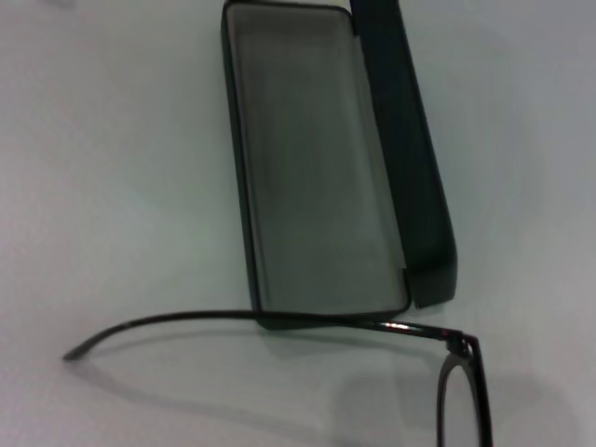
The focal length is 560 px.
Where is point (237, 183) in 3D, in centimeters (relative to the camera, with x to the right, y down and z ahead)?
(-3.2, -2.0, 26.7)

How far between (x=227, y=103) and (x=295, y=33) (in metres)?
0.049

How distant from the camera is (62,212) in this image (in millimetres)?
244

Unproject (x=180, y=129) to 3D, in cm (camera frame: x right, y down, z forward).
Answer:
(-6.0, -4.6, 27.1)

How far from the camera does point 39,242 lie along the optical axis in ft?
0.778

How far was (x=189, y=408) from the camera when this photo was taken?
224mm

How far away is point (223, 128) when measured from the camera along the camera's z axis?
10.90 inches

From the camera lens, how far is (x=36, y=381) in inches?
8.49

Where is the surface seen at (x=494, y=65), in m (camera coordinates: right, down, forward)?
(0.111, -0.094, 0.334)

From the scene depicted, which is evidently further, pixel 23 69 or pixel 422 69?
pixel 422 69

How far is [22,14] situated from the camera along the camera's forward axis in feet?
0.892

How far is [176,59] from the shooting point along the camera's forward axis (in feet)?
0.934

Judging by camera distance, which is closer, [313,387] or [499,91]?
[313,387]

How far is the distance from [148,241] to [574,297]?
21.1cm

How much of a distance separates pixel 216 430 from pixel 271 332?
4.5 centimetres

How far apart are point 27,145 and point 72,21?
0.230 ft

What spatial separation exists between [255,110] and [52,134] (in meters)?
0.091

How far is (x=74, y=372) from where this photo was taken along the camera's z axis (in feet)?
0.720

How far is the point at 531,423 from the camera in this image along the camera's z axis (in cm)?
25.9

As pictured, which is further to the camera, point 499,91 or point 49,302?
point 499,91

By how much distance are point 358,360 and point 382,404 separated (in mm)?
21
